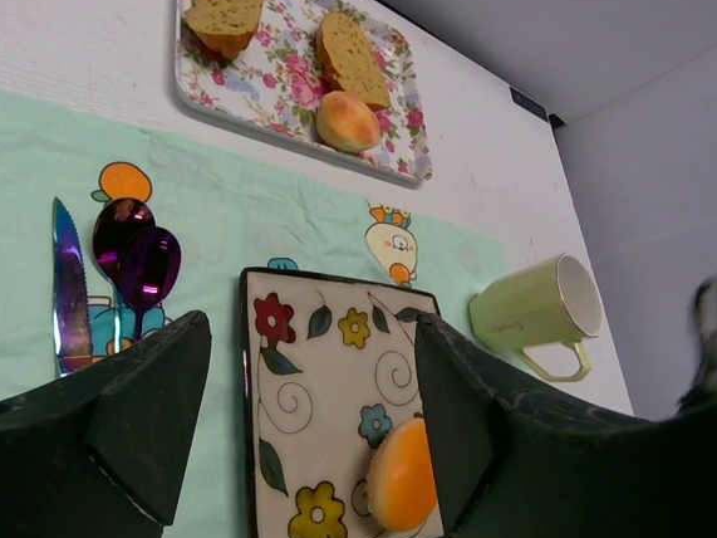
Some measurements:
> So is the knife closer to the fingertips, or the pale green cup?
knife
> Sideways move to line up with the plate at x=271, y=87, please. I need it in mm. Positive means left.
+49
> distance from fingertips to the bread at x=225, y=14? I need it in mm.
354
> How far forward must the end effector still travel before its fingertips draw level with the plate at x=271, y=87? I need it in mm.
336
